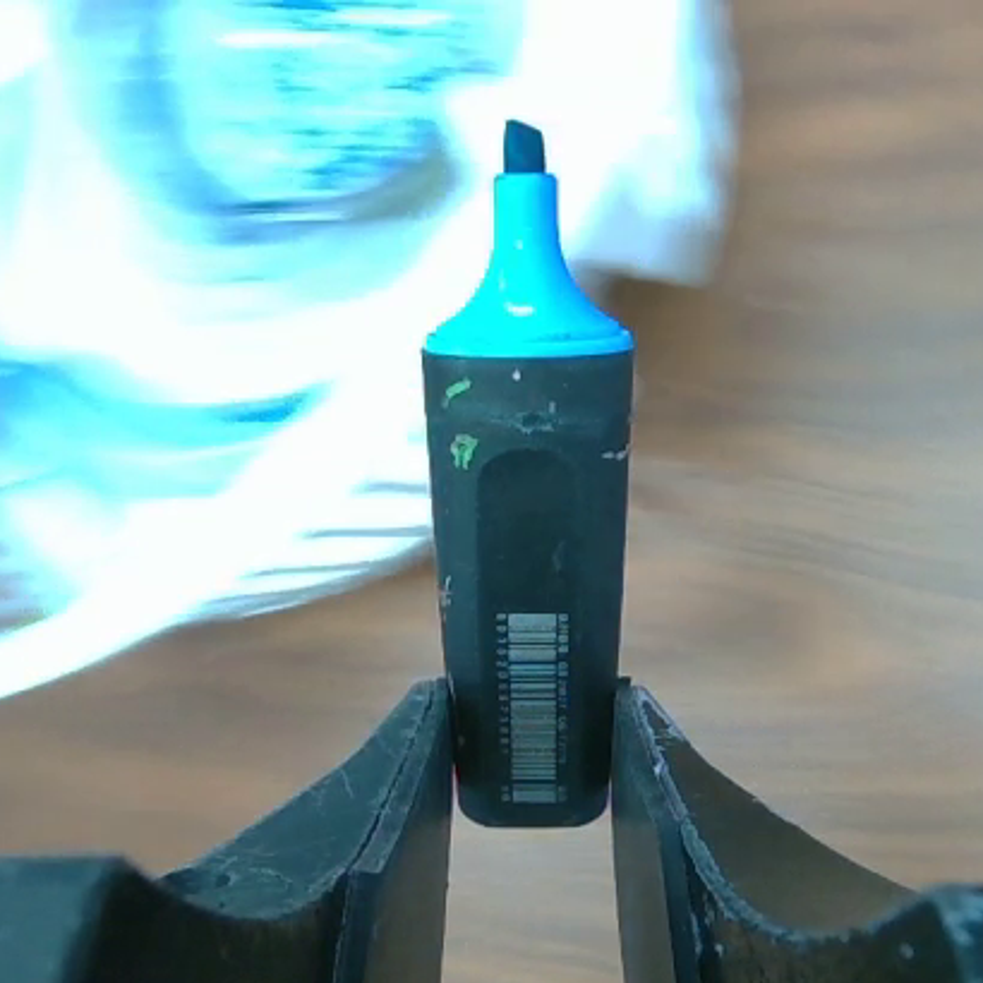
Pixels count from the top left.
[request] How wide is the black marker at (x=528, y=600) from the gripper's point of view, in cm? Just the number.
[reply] 2.6
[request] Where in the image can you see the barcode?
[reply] (x=535, y=696)
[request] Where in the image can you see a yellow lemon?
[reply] No yellow lemon in this image
